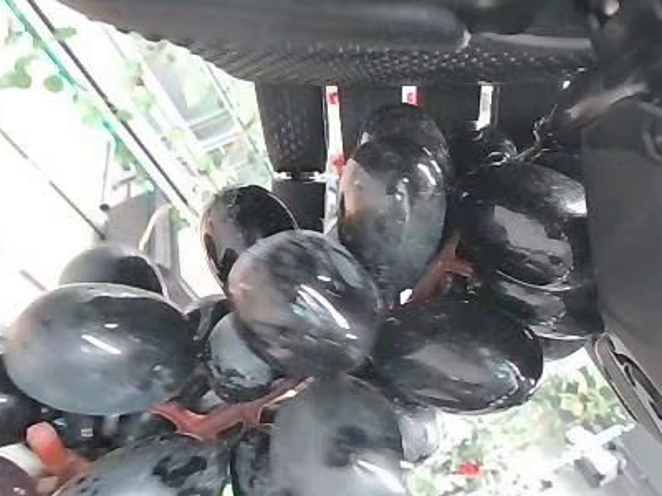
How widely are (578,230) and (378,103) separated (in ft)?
0.150

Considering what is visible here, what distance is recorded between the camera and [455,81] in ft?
0.278

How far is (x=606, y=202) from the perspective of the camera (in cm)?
7.3

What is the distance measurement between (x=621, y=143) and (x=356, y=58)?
43 millimetres

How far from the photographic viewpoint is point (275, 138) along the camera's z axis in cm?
12.1

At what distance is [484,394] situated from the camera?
89mm

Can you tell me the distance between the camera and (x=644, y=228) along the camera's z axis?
68 millimetres

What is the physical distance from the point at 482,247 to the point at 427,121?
0.080 ft

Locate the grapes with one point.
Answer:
[325, 364]

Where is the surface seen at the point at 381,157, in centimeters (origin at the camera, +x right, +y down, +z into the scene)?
(0.9, -1.6, 9.0)

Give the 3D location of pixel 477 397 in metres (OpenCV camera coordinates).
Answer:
(0.027, 0.027, 0.089)

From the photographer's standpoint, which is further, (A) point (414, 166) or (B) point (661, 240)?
(A) point (414, 166)

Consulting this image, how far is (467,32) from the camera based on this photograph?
6.7 cm

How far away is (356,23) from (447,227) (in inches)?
1.48

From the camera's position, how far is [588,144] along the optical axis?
2.90 inches

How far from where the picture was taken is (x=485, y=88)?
0.096m
